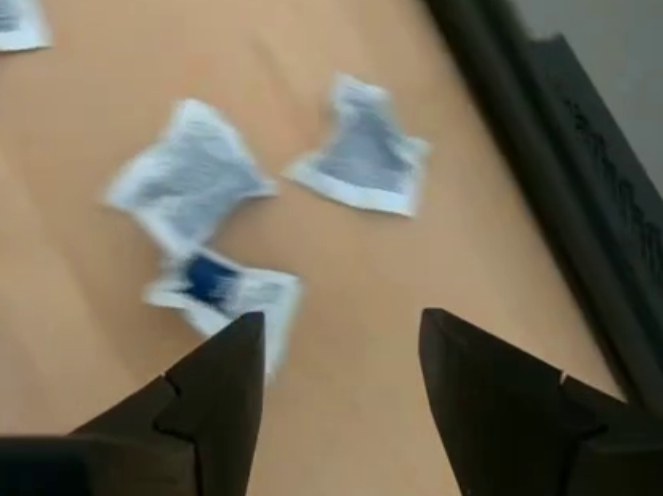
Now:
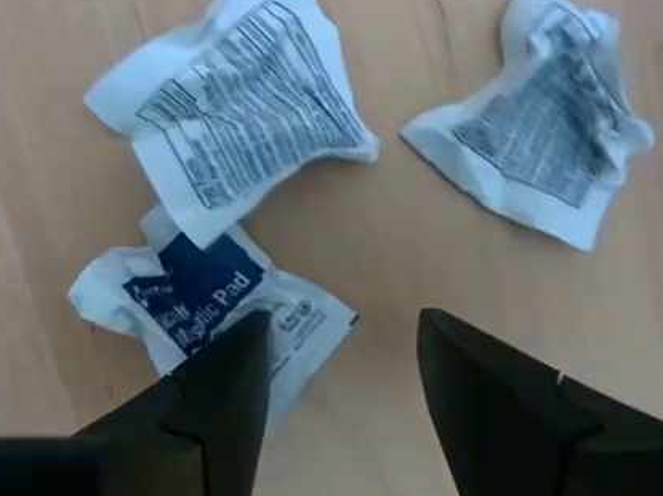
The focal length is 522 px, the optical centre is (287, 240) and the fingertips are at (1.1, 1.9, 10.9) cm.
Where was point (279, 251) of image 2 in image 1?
[242, 256]
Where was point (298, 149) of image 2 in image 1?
[229, 196]
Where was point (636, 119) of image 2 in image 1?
[412, 137]
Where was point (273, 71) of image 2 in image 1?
[204, 159]
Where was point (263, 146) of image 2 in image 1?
[210, 199]
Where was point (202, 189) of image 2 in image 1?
[183, 231]
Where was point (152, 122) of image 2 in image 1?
[144, 201]
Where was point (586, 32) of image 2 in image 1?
[370, 99]
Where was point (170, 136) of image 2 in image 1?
[157, 206]
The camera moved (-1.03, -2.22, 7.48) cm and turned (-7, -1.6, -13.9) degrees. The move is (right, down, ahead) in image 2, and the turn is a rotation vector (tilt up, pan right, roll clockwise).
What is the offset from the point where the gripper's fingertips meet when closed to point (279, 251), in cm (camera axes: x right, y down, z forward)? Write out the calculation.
Same point in image 1: (242, 256)
Lens distortion: small
Corrected for the turn = (242, 256) rotated by (7, 1.6, 13.9) degrees = (262, 183)
Shift in y = 183 − 251 = -68 px
Pixels from centre = 183 − 240 = -57 px
Depth = (focal length × move down − pixels from centre × move ahead) / shift = (522 × (-2.22) − (-57) × 7.48) / (-68) = (-1158.84 − (-426.36)) / (-68) = -732.48 / (-68) = 10.8 cm
Right of the camera = (x − centre x) × depth / focal length = (279 − 287) × 10.8 / 522 = -0.2 cm
Down from the camera = (y − centre y) × depth / focal length = (251 − 240) × 10.8 / 522 = 0.2 cm
From the fingertips = (right, down, depth) − fingertips = (-0.2, 0.2, 10.8) − (1.1, 1.9, 10.9) = (-1.3, -1.7, -0.1) cm
Would the fingertips close on that exact spot? maybe
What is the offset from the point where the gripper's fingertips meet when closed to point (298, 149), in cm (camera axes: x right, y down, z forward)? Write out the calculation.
Same point in image 1: (229, 196)
Lens distortion: small
Corrected for the turn = (229, 196) rotated by (7, 1.6, 13.9) degrees = (263, 120)
Shift in x = 263 − 298 = -35 px
Pixels from centre = 263 − 287 = -24 px
Depth = (focal length × move right − pixels from centre × move ahead) / shift = (522 × (-1.03) − (-24) × 7.48) / (-35) = (-537.66 − (-179.52)) / (-35) = -358.14 / (-35) = 10.2 cm
Right of the camera = (x − centre x) × depth / focal length = (298 − 287) × 10.2 / 522 = 0.2 cm
Down from the camera = (y − centre y) × depth / focal length = (149 − 240) × 10.2 / 522 = -1.8 cm
From the fingertips = (right, down, depth) − fingertips = (0.2, -1.8, 10.2) − (1.1, 1.9, 10.9) = (-0.9, -3.7, -0.7) cm
Would the fingertips close on that exact spot? no
